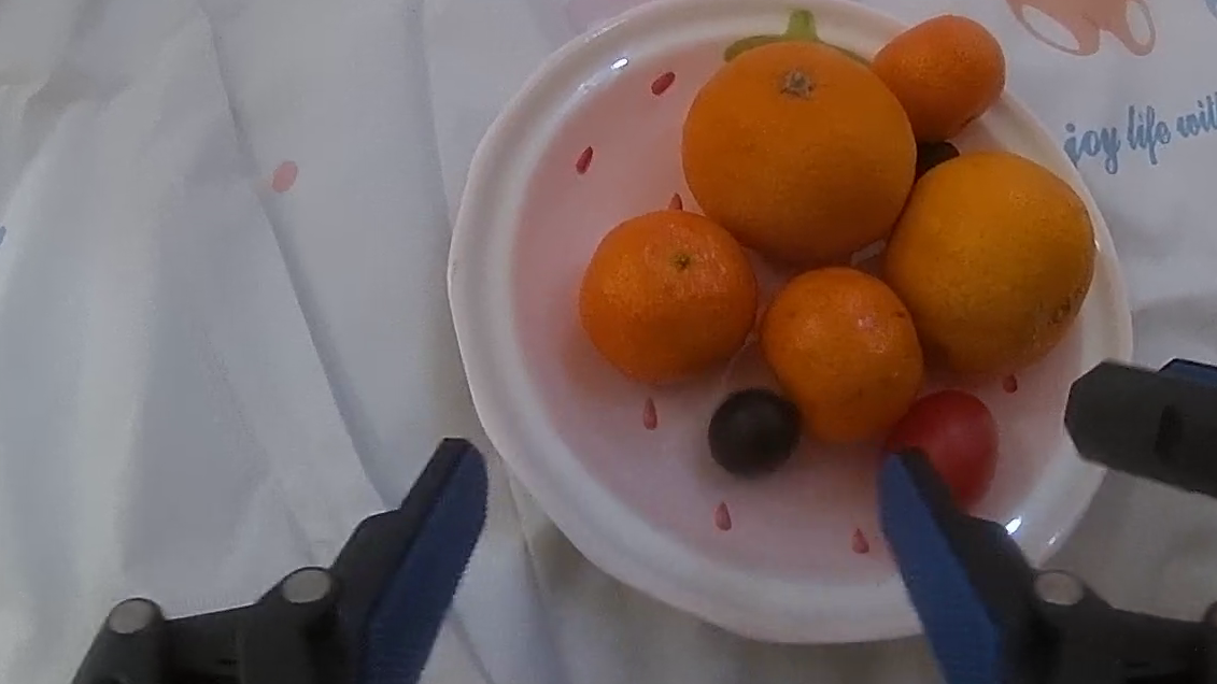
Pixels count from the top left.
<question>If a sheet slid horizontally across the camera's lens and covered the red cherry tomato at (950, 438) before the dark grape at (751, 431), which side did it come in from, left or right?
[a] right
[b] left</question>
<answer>[a] right</answer>
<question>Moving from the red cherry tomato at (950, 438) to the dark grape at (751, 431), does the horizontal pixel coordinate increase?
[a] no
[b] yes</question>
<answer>[a] no</answer>
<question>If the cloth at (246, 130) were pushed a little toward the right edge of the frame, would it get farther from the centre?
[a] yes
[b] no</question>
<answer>[b] no</answer>
